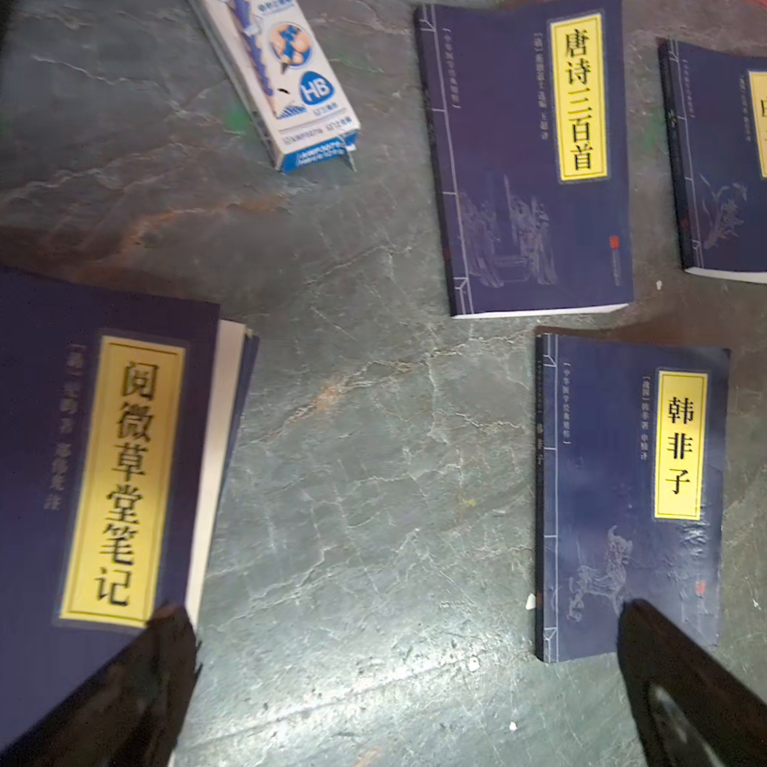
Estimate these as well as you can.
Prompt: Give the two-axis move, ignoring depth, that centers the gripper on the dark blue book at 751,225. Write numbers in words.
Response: right: twenty-nine centimetres, up: three centimetres

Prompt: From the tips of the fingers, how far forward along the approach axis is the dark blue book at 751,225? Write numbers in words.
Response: thirty-two centimetres

